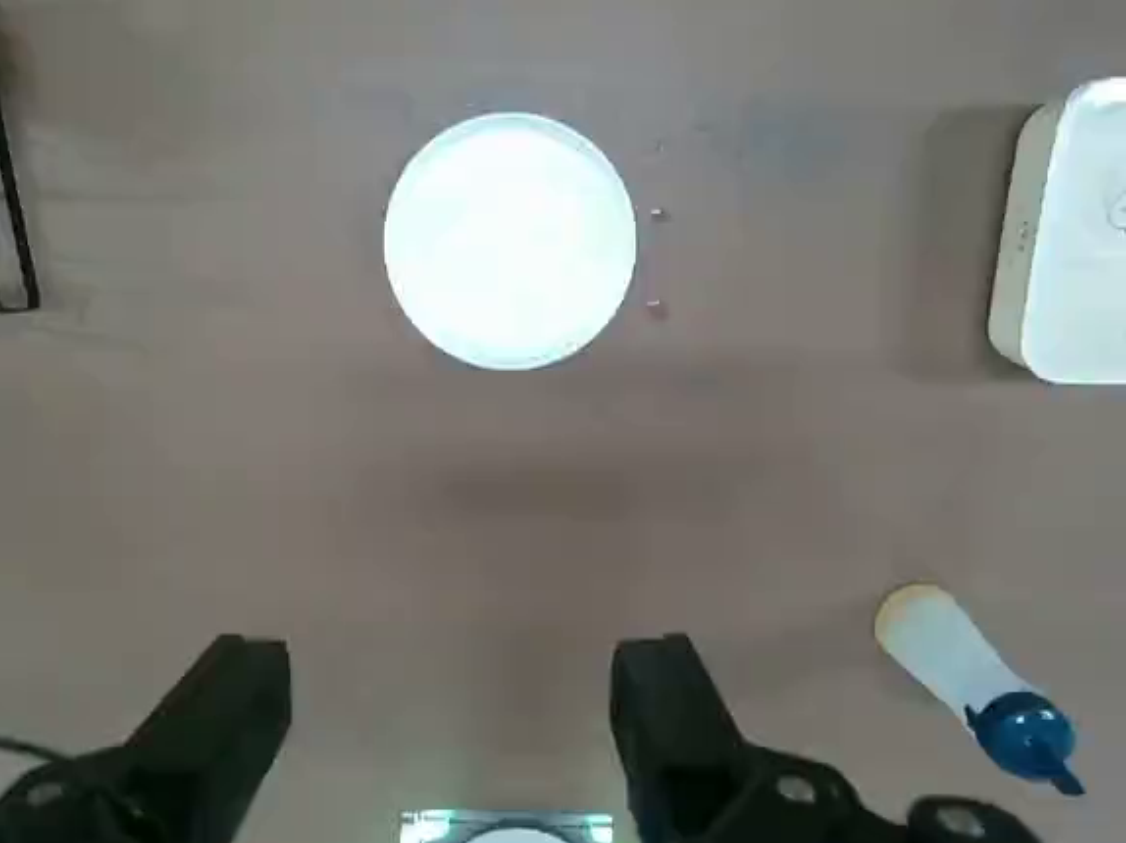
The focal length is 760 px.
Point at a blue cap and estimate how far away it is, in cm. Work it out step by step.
Location: (1028, 736)
Endpoints: (995, 761), (1074, 732)
Span in pixels = √((1074 - 995)² + (761 - 732)²) = 84 px
Physical span ≈ 5.3 cm
Distance = focal length · physical span / span in pixels = 760 · 5.3 / 84 = 48.0 cm
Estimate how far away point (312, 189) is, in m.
0.565
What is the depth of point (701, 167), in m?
0.553
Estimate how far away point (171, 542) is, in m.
0.642
